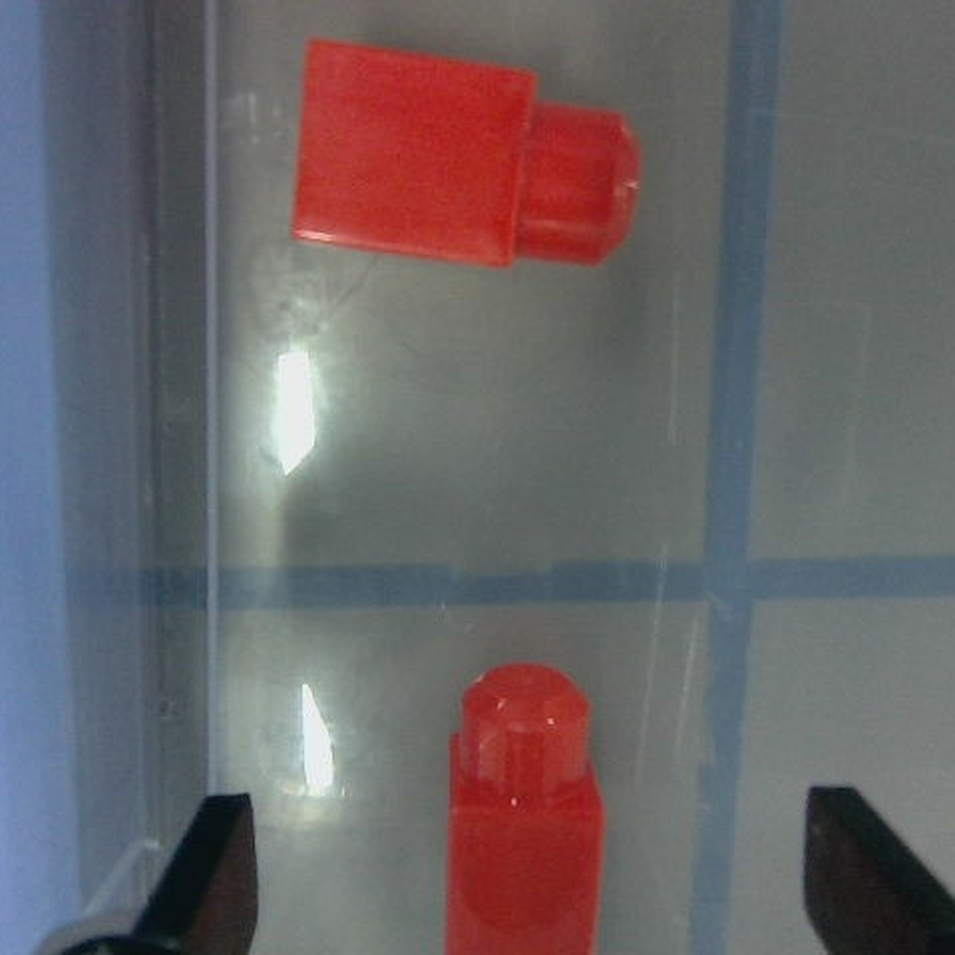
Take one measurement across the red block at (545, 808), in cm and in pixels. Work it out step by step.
True size ≈ 3.3 cm
Edges: (448, 808), (603, 808)
Size in pixels = 603 - 448 = 155 px
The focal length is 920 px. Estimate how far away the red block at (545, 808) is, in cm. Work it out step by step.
Distance = focal length × true size / size in pixels = 920 × 3.3 / 155 = 19.6 cm
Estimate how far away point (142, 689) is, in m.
0.217
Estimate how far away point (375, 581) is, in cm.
21.8
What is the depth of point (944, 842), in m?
0.238
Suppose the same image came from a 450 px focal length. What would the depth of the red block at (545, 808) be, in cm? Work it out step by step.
Distance = focal length × true size / size in pixels = 450 × 3.3 / 155 = 9.6 cm
